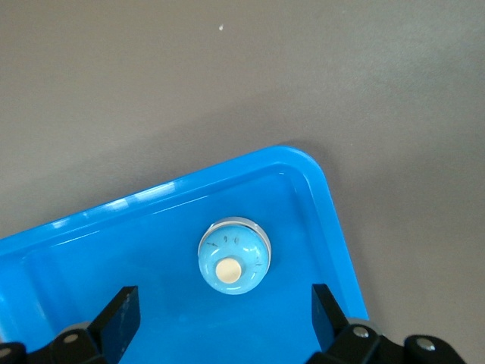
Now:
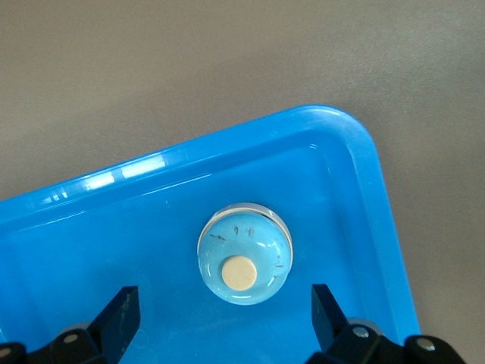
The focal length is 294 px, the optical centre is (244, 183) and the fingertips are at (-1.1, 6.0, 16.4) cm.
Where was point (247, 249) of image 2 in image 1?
[234, 253]
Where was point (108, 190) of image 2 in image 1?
[126, 212]
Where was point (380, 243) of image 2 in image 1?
[331, 244]
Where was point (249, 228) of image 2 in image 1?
[235, 237]
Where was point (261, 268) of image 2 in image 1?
[244, 266]
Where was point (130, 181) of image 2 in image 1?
[143, 206]
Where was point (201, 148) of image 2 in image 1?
[198, 179]
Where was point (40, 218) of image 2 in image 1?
[72, 235]
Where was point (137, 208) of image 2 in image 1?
[149, 224]
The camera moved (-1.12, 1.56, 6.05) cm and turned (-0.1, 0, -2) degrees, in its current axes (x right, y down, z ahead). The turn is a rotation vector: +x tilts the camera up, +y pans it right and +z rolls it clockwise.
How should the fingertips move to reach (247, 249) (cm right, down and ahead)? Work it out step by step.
Match in image 1: (234, 253)
Lens distortion: small
With the camera's turn undone = (234, 253) rotated by (0.1, 0, 2) degrees = (232, 252)
Shift in x = 232 − 247 = -15 px
Pixels from centre = 232 − 244 = -12 px
Depth = (focal length × move right − pixels from centre × move ahead) ÷ shift = (294 × (-1.12) − (-12) × 6.05) ÷ (-15) = (-329.28 − (-72.6)) ÷ (-15) = -256.68 ÷ (-15) = 17.1 cm
Right of the camera = (x − centre x) × depth ÷ focal length = (247 − 244) × 17.1 ÷ 294 = 0.2 cm
Down from the camera = (y − centre y) × depth ÷ focal length = (249 − 183) × 17.1 ÷ 294 = 3.8 cm
Offset = (right, down, depth) − fingertips = (0.2, 3.8, 17.1) − (-1.1, 6.0, 16.4) = (1.3, -2.2, 0.7) cm
Between the fingers? no
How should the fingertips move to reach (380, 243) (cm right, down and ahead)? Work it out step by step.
Match in image 1: (331, 244)
Lens distortion: small
With the camera's turn undone = (331, 244) rotated by (0.1, 0, 2) degrees = (329, 246)
Shift in x = 329 − 380 = -51 px
Pixels from centre = 329 − 244 = 85 px
Depth = (focal length × move right − pixels from centre × move ahead) ÷ shift = (294 × (-1.12) − 85 × 6.05) ÷ (-51) = (-329.28 − 514.25) ÷ (-51) = -843.53 ÷ (-51) = 16.5 cm
Right of the camera = (x − centre x) × depth ÷ focal length = (380 − 244) × 16.5 ÷ 294 = 7.6 cm
Down from the camera = (y − centre y) × depth ÷ focal length = (243 − 183) × 16.5 ÷ 294 = 3.4 cm
Offset = (right, down, depth) − fingertips = (7.6, 3.4, 16.5) − (-1.1, 6.0, 16.4) = (8.7, -2.6, 0.1) cm
Between the fingers? no
